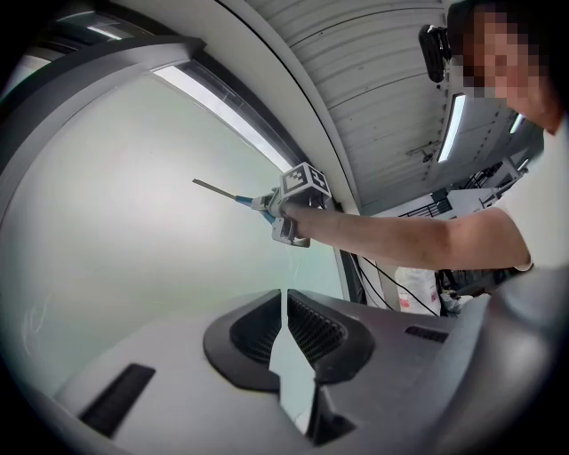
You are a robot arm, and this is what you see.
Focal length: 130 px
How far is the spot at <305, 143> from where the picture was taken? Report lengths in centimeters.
About 120.5 cm
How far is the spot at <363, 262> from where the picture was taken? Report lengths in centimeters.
About 184.2 cm
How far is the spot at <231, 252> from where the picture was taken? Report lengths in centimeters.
About 33.5 cm
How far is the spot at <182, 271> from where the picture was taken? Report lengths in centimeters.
About 22.2 cm
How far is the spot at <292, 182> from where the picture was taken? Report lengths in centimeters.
About 25.4 cm
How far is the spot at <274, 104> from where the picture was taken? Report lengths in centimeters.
About 83.7 cm
